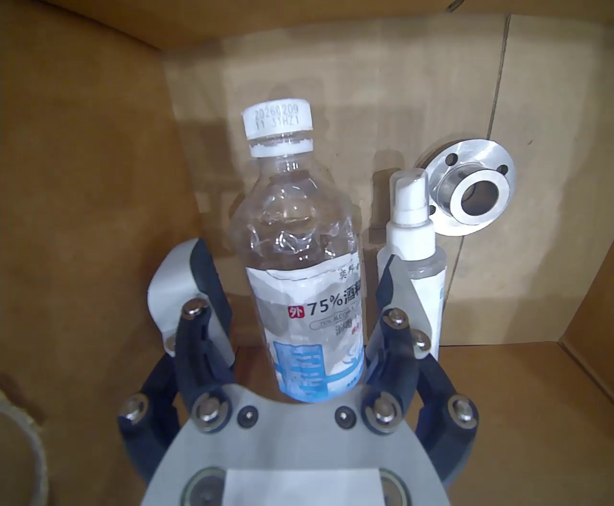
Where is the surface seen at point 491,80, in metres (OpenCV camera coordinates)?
(0.097, -0.088, 0.106)

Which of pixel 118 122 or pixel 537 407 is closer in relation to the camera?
pixel 118 122

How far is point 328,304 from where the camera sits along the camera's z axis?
9.9 cm

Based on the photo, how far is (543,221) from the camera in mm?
137

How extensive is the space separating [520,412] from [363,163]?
19.4cm

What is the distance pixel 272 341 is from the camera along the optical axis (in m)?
0.11

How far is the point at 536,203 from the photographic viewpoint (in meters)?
0.13

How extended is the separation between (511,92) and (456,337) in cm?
17.4

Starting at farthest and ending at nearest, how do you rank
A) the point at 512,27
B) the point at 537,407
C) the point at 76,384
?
the point at 537,407
the point at 512,27
the point at 76,384

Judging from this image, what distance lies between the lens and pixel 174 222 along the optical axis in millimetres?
124

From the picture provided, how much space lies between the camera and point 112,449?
0.257 ft

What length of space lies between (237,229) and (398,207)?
8.2 cm

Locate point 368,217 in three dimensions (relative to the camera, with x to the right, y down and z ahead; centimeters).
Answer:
(4.4, -2.3, 14.6)

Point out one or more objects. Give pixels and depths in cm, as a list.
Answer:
- spray bottle (412, 226): 11.9 cm
- metal flange (473, 186): 12.0 cm

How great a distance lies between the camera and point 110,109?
0.08 meters

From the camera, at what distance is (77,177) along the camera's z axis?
72mm

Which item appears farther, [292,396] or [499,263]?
[499,263]

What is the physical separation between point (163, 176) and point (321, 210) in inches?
3.38
